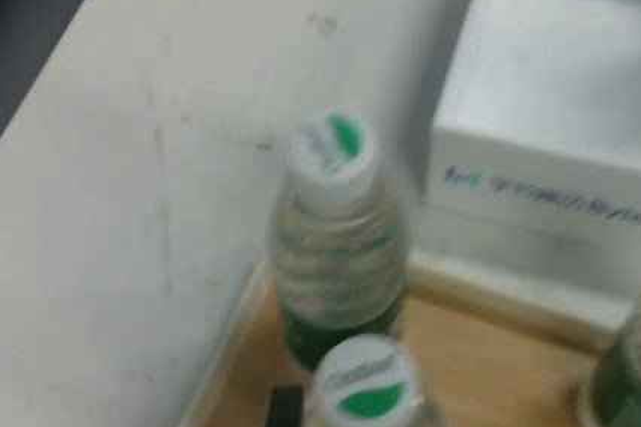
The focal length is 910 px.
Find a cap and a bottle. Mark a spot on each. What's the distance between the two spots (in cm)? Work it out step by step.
Cap: at (334, 155), depth: about 31.1 cm
Bottle: at (337, 238), depth: about 33.6 cm
Difference across the image: about 2.8 cm
Depth difference = 33.6 - 31.1 = 2.5 cm
Straight-line distance = sqrt(difference across the image^2 + depth difference^2) = sqrt(2.8^2 + 2.5^2) = 3.8 cm
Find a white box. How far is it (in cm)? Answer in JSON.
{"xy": [565, 133], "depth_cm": 53.1}
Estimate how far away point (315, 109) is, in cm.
54.7
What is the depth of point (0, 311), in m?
0.49
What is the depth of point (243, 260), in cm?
50.3
